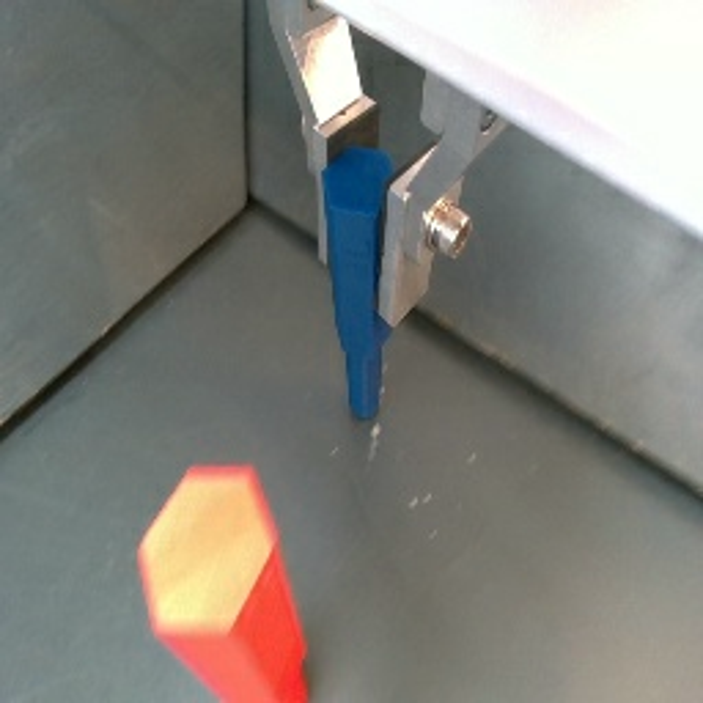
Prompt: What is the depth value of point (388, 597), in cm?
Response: around 16.4cm

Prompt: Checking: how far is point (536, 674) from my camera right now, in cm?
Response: around 15.0cm

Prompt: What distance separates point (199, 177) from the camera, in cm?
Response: around 26.1cm

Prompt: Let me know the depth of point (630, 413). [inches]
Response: around 7.2in

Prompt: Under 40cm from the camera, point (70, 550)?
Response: yes

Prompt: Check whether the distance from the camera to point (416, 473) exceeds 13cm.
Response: yes

